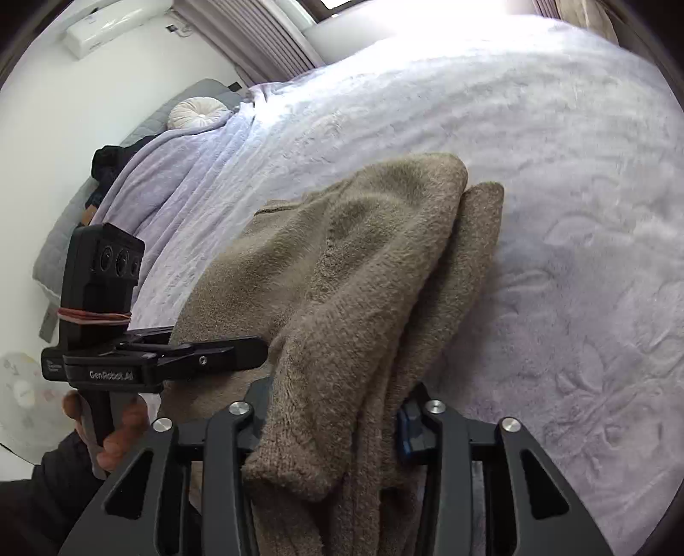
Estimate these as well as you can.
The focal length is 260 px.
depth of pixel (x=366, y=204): 10.9 centimetres
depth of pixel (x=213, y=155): 79.2 centimetres
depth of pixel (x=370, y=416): 7.2 centimetres
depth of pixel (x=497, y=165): 13.6 centimetres
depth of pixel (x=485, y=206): 8.7 centimetres
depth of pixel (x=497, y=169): 13.5 centimetres
